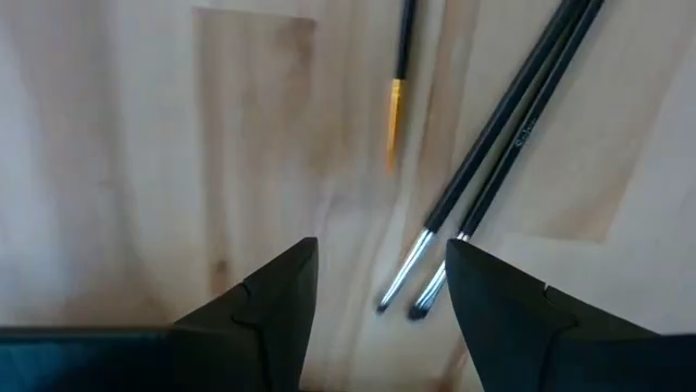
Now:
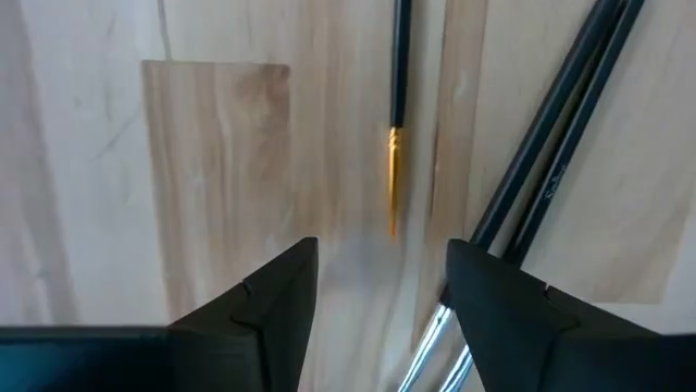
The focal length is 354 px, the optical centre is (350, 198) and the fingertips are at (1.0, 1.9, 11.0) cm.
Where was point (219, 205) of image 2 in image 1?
[250, 138]
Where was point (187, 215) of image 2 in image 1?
[224, 145]
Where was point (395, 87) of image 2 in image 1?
[401, 47]
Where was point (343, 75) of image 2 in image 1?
[360, 32]
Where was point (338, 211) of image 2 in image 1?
[348, 146]
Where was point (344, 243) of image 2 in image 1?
[351, 173]
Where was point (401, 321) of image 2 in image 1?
[392, 239]
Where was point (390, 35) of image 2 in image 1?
[401, 1]
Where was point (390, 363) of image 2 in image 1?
[381, 273]
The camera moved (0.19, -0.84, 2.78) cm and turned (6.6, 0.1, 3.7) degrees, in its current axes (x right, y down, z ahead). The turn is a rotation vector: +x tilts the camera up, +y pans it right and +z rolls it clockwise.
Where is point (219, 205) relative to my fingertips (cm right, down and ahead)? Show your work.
In image 1: (250, 138)
Lens distortion: small
With the camera's turn undone = (250, 138) rotated by (-6.6, -0.1, -3.7) degrees = (248, 186)
Parallax in x = 248 − 219 = 29 px
Pixels from centre = 248 − 350 = -102 px
Depth = (focal length × move right − pixels from centre × move ahead) ÷ parallax = (354 × 0.19 − (-102) × 2.78) ÷ 29 = (67.26 − (-283.56)) ÷ 29 = 350.82 ÷ 29 = 12.1 cm
Right of the camera = (x − centre x) × depth ÷ focal length = (219 − 350) × 12.1 ÷ 354 = -4.5 cm
Down from the camera = (y − centre y) × depth ÷ focal length = (205 − 198) × 12.1 ÷ 354 = 0.2 cm
From the fingertips = (right, down, depth) − fingertips = (-4.5, 0.2, 12.1) − (1.0, 1.9, 11.0) = (-5.5, -1.7, 1.1) cm
Would closing now pinch that exact spot? no
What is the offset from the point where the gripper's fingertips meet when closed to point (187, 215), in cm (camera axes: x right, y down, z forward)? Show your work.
In image 1: (224, 145)
Lens distortion: small
With the camera's turn undone = (224, 145) rotated by (-6.6, -0.1, -3.7) degrees = (223, 194)
Parallax in x = 223 − 187 = 36 px
Pixels from centre = 223 − 350 = -127 px
Depth = (focal length × move right − pixels from centre × move ahead) ÷ parallax = (354 × 0.19 − (-127) × 2.78) ÷ 36 = (67.26 − (-353.06)) ÷ 36 = 420.32 ÷ 36 = 11.7 cm
Right of the camera = (x − centre x) × depth ÷ focal length = (187 − 350) × 11.7 ÷ 354 = -5.4 cm
Down from the camera = (y − centre y) × depth ÷ focal length = (215 − 198) × 11.7 ÷ 354 = 0.6 cm
From the fingertips = (right, down, depth) − fingertips = (-5.4, 0.6, 11.7) − (1.0, 1.9, 11.0) = (-6.4, -1.3, 0.7) cm
Would closing now pinch that exact spot? no
